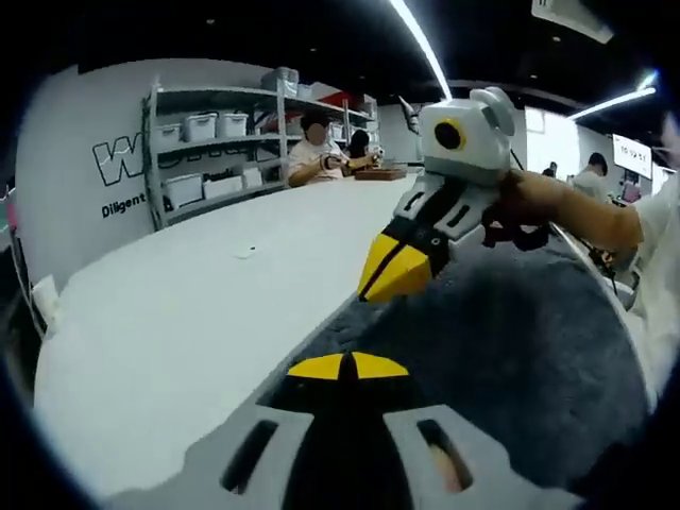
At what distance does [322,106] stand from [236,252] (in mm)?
3388

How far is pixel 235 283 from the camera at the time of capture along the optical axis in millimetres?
257

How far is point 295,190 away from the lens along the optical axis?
1.109m

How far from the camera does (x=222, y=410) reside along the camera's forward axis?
101mm

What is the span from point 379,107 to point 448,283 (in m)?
6.852

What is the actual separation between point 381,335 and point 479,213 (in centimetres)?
11.5

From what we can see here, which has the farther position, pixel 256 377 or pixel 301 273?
pixel 301 273

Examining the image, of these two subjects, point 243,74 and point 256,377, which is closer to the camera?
point 256,377

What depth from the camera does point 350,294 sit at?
8.75 inches

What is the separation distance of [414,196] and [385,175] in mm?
1197

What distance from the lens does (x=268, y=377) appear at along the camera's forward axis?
127 mm

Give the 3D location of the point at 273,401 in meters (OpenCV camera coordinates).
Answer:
(-0.024, 0.050, 0.062)

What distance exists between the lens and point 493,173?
0.134 meters

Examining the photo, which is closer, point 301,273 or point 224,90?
point 301,273

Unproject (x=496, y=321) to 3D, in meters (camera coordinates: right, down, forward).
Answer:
(0.127, 0.056, 0.148)

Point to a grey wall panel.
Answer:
[79, 202]

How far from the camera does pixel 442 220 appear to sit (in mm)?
152

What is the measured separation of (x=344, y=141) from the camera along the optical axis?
346.5 centimetres

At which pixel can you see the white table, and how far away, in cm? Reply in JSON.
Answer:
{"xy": [213, 287], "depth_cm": 24.8}

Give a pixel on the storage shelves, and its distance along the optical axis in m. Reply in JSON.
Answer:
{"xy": [213, 145], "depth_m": 1.697}
